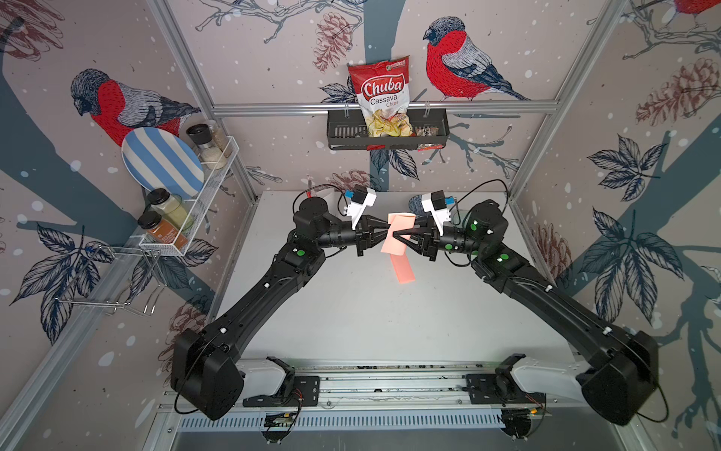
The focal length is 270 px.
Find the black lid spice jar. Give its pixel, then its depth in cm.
(211, 158), 84.2 cm
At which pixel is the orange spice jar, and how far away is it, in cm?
(166, 232), 63.4 cm
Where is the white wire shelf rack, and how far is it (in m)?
(191, 223), 0.723 m
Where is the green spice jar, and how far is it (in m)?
(171, 207), 0.656 m
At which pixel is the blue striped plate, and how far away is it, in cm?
(174, 167), 75.3 cm
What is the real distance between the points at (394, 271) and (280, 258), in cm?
53.5
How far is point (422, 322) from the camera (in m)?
0.874
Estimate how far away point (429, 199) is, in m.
0.560
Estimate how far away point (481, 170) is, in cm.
120.9
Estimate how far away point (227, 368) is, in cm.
39.3
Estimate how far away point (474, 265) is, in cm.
57.5
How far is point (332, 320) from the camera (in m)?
0.878
